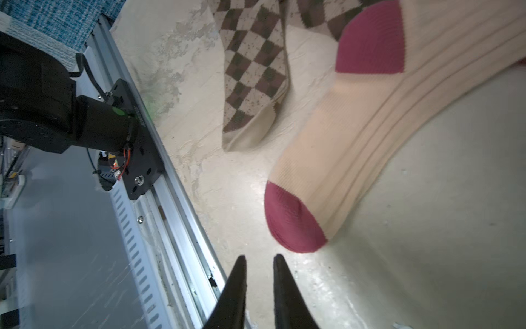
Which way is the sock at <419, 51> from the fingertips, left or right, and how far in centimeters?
About 11.7 centimetres right.
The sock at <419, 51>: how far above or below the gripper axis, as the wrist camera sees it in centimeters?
It's 9.6 centimetres up.
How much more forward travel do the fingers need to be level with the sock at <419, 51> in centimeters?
Close to 9.5 centimetres.
